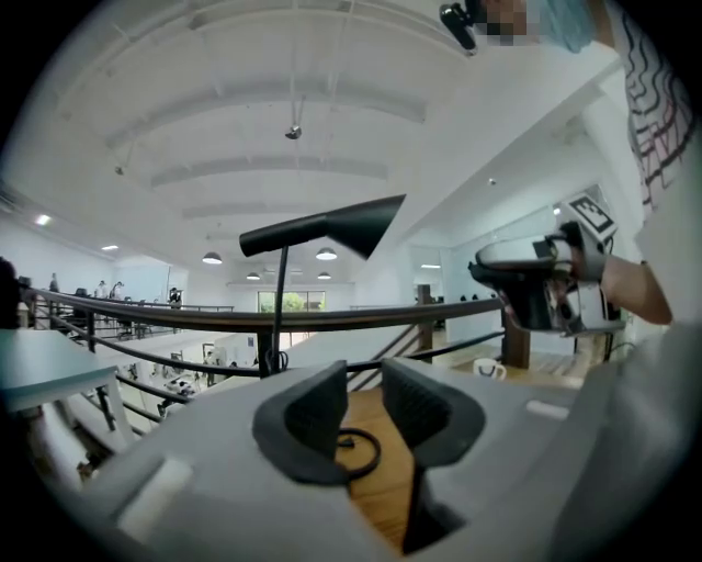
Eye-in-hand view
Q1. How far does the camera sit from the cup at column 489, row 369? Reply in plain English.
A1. From the lens, the cup at column 489, row 369 is about 43.2 centimeters away.

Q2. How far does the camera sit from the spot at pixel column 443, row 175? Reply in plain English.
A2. From the lens, the spot at pixel column 443, row 175 is about 197.0 centimeters away.

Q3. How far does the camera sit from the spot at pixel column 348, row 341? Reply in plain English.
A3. From the lens, the spot at pixel column 348, row 341 is about 236.3 centimeters away.

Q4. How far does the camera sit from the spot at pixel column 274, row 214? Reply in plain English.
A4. From the lens, the spot at pixel column 274, row 214 is about 451.4 centimeters away.

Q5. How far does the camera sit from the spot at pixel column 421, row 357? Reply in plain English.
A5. From the lens, the spot at pixel column 421, row 357 is about 77.5 centimeters away.

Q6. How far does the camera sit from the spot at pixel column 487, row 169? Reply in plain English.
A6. From the lens, the spot at pixel column 487, row 169 is about 137.5 centimeters away.

